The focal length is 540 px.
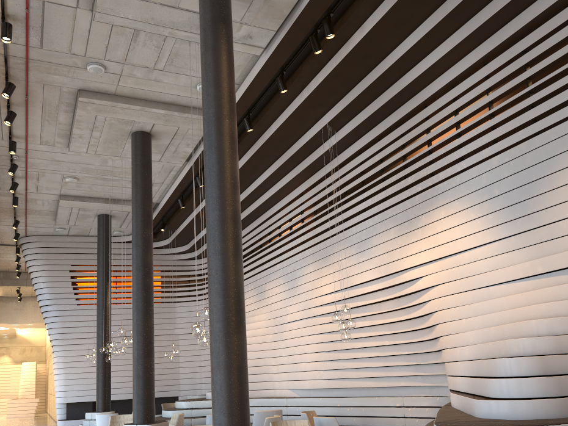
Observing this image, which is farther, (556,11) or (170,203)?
(170,203)

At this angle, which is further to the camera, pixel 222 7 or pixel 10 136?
pixel 10 136

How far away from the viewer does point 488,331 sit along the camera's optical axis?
20.0 feet

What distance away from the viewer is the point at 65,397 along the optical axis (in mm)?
16145

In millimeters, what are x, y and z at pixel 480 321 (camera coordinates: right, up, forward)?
(2410, -1336, 6553)

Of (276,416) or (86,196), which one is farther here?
(86,196)

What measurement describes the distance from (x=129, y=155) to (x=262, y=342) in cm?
518

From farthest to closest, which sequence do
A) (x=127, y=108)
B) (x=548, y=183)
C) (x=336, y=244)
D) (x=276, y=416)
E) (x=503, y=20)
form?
1. (x=336, y=244)
2. (x=127, y=108)
3. (x=276, y=416)
4. (x=503, y=20)
5. (x=548, y=183)

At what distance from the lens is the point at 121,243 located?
57.6 feet

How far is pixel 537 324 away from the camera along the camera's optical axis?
5.28m

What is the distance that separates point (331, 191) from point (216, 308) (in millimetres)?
5788

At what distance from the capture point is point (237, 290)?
5395mm

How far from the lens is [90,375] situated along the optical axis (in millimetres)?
16423

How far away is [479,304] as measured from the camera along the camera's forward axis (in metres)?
6.73

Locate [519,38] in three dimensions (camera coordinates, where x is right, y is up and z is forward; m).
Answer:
(2.85, 2.09, 6.85)

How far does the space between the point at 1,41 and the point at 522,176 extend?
710 cm

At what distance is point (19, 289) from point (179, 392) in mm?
13146

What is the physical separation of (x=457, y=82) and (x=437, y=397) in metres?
4.88

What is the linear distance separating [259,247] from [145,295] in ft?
16.6

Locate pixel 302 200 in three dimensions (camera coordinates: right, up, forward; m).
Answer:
(0.39, 0.26, 11.81)

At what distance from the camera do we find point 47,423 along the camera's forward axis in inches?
797

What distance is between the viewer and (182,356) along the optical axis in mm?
17009

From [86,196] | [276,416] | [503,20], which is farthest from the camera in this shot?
[86,196]
